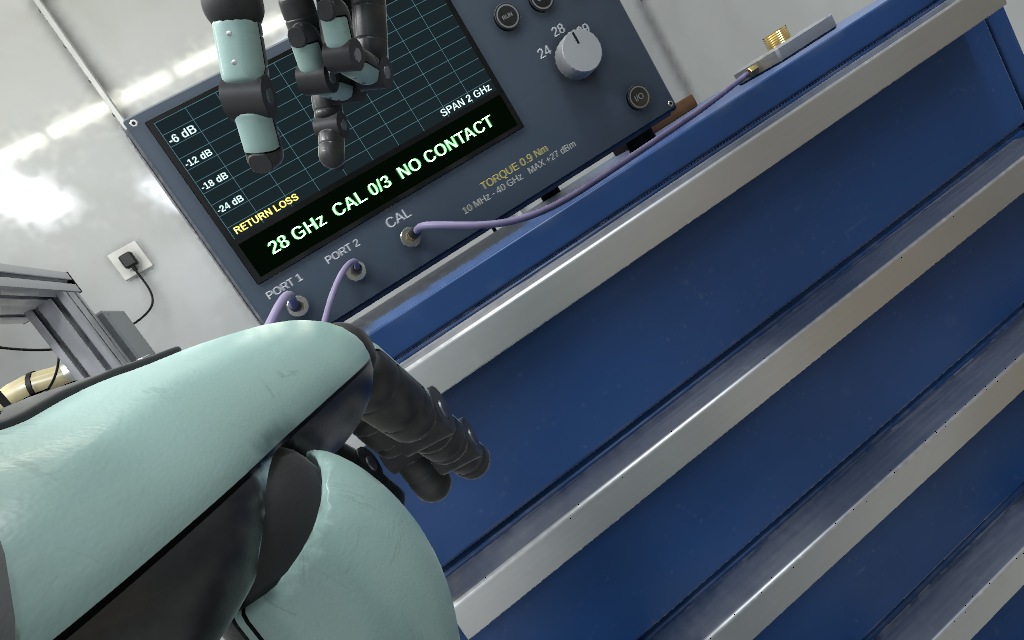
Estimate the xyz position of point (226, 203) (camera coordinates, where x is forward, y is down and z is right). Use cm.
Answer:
(43.7, -8.4, -20.7)

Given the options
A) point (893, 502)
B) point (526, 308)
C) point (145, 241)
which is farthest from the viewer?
point (145, 241)

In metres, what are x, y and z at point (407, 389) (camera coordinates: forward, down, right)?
(0.155, 0.018, -0.027)

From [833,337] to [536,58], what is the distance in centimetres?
31.7

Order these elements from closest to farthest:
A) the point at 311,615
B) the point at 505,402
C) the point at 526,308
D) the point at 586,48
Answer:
the point at 311,615 → the point at 526,308 → the point at 505,402 → the point at 586,48

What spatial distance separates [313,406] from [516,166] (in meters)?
0.426

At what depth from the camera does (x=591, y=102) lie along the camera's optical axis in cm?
51.5

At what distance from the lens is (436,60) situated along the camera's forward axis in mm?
477

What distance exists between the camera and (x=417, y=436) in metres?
0.168

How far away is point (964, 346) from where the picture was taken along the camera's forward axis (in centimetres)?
49.6

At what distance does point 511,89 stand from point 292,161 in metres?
0.184

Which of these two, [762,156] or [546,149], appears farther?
[546,149]

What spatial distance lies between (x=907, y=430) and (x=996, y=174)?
8.20 inches

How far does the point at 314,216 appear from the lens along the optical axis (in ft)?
1.487

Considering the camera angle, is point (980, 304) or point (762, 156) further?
point (980, 304)

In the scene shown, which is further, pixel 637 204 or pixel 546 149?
pixel 546 149

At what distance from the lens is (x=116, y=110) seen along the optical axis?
1.659 metres

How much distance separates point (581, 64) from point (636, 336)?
23.5 cm

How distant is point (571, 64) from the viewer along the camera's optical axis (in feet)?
1.608

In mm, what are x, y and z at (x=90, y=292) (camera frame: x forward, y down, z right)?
(1680, -77, -1175)

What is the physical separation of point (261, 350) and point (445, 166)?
401 millimetres

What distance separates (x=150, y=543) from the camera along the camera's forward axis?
60mm

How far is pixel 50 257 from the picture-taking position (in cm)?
165.3
